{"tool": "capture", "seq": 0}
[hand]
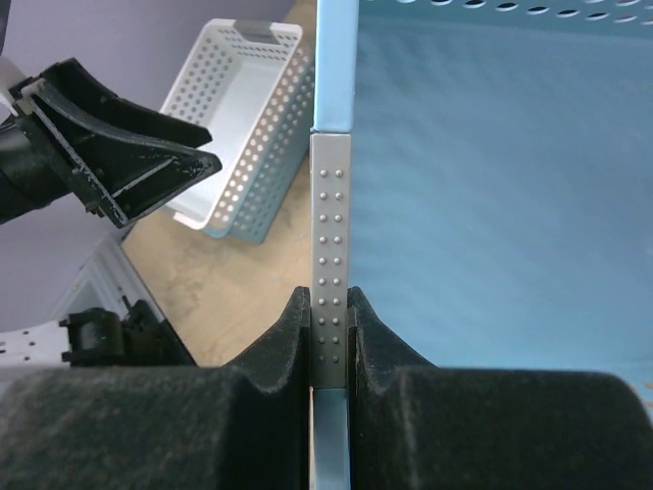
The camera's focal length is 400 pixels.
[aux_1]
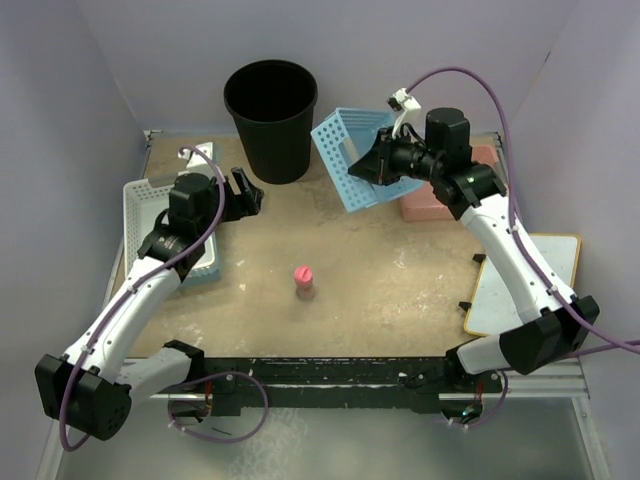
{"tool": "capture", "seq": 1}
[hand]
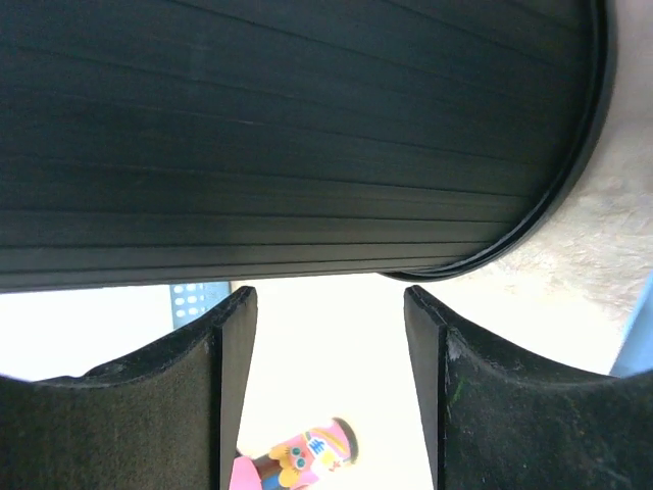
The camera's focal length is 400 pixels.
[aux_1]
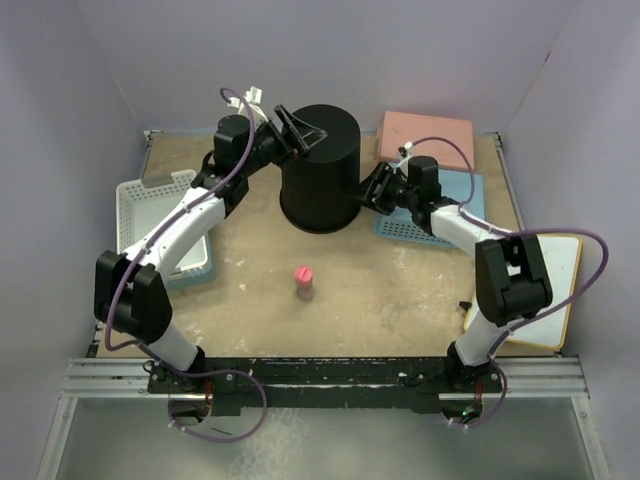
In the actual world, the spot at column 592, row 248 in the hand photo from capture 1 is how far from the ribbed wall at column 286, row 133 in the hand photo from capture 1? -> around 16.7 centimeters
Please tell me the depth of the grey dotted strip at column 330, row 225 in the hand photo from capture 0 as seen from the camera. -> around 11.5 centimeters
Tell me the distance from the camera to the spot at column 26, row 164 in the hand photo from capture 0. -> around 26.9 centimeters
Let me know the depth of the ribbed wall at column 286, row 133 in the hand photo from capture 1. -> around 11.1 centimeters
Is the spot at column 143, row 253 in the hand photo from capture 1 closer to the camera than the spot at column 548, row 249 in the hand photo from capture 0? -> yes
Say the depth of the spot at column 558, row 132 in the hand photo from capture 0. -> around 23.4 centimeters
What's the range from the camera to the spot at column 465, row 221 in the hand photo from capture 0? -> around 23.3 centimeters
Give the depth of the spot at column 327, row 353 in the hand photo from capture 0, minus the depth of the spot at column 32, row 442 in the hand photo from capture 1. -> 7.4 centimeters
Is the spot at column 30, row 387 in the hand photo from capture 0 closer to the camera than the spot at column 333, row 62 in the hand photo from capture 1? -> yes
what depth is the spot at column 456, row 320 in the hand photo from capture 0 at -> around 23.2 centimeters
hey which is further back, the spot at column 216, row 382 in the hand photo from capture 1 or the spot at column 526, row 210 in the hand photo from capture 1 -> the spot at column 526, row 210 in the hand photo from capture 1
